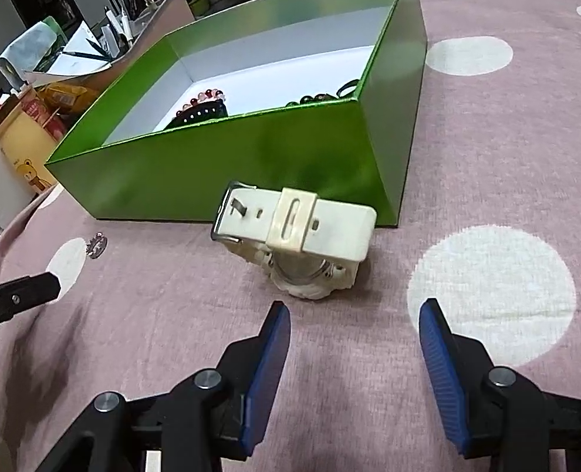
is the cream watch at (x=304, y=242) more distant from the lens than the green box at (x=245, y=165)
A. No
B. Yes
A. No
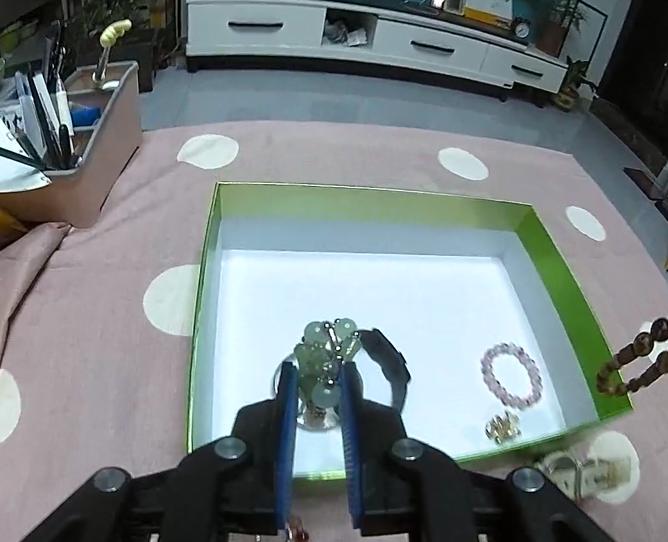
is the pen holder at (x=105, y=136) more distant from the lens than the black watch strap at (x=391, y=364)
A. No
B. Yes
B. Yes
